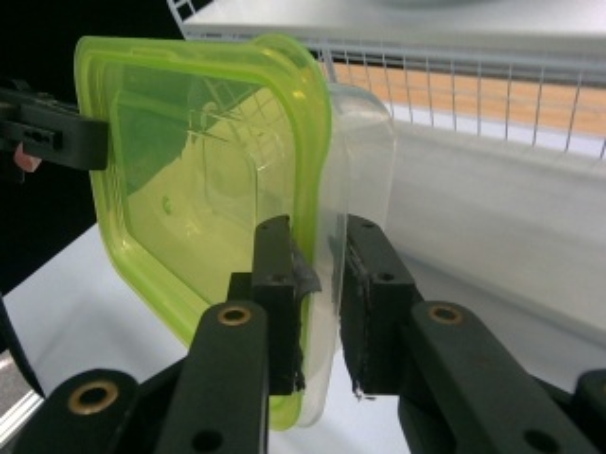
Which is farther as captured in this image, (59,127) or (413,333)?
(59,127)

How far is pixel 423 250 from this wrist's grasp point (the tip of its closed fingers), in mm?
255

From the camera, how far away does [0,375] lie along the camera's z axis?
133.2 cm

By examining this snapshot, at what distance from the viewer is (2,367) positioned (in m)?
1.352

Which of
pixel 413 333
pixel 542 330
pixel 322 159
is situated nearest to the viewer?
pixel 413 333

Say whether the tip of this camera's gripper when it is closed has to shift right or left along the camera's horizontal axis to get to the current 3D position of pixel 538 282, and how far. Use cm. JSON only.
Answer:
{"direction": "right", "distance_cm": 16.4}

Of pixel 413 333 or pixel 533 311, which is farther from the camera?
pixel 533 311

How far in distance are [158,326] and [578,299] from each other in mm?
347

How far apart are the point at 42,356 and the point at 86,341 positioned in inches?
2.05

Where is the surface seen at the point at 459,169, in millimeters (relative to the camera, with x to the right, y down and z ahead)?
(146, -54, 395)

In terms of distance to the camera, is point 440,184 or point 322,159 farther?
point 440,184

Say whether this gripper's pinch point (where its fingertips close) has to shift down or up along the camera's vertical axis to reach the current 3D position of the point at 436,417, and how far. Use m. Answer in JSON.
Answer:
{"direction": "down", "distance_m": 0.024}

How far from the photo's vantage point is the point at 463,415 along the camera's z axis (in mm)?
51

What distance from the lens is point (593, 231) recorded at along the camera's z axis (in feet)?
1.029

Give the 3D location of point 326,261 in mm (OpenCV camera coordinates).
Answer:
(5, 8, 95)

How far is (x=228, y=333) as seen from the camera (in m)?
0.064

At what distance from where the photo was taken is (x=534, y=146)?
38.7 centimetres

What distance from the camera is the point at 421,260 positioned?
34.7 cm

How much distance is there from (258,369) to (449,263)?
0.301 metres

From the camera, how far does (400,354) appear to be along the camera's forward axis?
7.6cm

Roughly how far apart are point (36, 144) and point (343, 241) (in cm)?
15.7

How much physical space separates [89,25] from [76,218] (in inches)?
23.11

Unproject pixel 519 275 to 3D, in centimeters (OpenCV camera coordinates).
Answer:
(15.7, 3.5, 30.7)

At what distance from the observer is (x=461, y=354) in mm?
60

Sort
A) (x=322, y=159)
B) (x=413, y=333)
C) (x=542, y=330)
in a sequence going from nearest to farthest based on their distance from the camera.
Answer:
(x=413, y=333) < (x=322, y=159) < (x=542, y=330)

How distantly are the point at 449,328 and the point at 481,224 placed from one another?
1.007 ft

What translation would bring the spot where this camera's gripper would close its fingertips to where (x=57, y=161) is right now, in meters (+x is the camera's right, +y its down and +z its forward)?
(-0.115, -0.036, 0.070)
